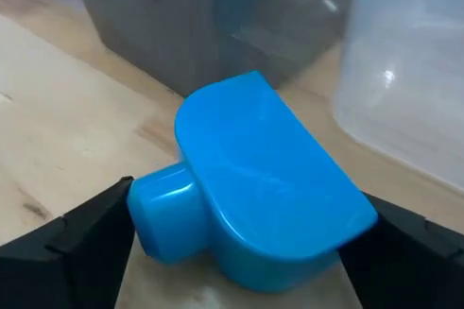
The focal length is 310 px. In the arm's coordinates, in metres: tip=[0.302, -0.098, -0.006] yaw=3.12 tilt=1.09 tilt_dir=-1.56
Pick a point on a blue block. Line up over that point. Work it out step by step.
Blue block: at (256, 181)
Where the gripper would land: (233, 192)
Error right in the image ~ 0.004 m
Error up in the image ~ -0.013 m (measured parallel to the ground, though from here the point appears above the landing spot)
Image right, in the arm's axes = (cos(yaw), sin(yaw)) = (cos(3.12), sin(3.12)) = (-1.000, 0.022)
Image up, in the arm's axes = (-sin(yaw), cos(yaw)) = (-0.022, -1.000)
Move = error right * image right + error up * image up = 0.004 * (-1.000, 0.022) + (-0.013) * (-0.022, -1.000) = (-0.004, 0.013) m
Target = tip + move = (0.302, -0.098) + (-0.004, 0.013) = (0.298, -0.085) m
Distance to move = sqrt((-0.004)**2 + 0.013**2) = 0.014 m
Lined up before moving (within 0.02 m)? 0.014 < 0.02, so yes
